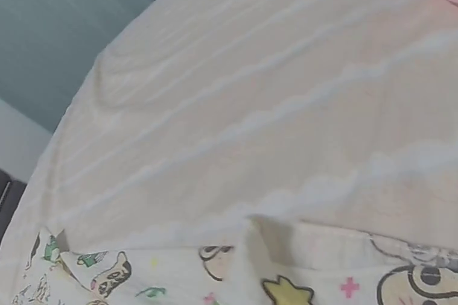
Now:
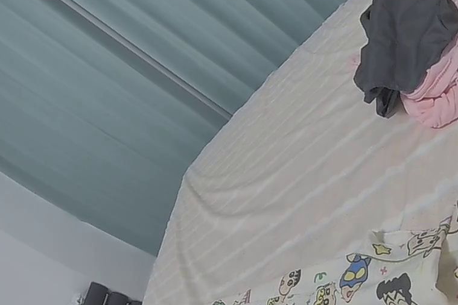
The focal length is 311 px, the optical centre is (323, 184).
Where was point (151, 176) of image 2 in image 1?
[70, 50]
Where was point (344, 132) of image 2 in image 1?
[288, 1]
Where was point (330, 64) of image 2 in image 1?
out of view
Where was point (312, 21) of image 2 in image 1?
out of view
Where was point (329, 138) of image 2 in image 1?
[263, 9]
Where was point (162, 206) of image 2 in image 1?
[79, 88]
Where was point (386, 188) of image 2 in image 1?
[335, 105]
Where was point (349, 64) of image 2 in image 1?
out of view
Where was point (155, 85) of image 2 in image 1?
out of view
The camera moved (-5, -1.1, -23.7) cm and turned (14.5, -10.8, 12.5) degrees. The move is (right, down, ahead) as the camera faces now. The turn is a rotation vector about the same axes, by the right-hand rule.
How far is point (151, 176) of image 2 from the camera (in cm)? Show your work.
Same point in image 1: (70, 50)
Lens distortion: too large to triangulate
Estimated depth: about 201.9 cm
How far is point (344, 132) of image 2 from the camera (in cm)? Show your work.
Same point in image 1: (288, 1)
Lens distortion: too large to triangulate
Estimated depth: about 59.9 cm
